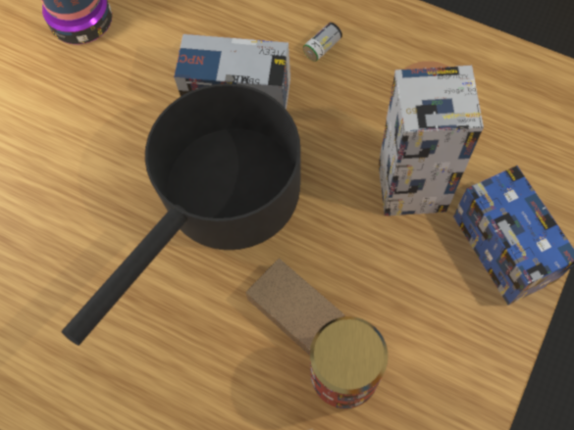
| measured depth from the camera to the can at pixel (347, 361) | 63.6 cm |
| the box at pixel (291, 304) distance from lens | 74.1 cm |
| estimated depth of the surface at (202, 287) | 78.6 cm |
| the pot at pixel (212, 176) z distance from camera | 83.7 cm |
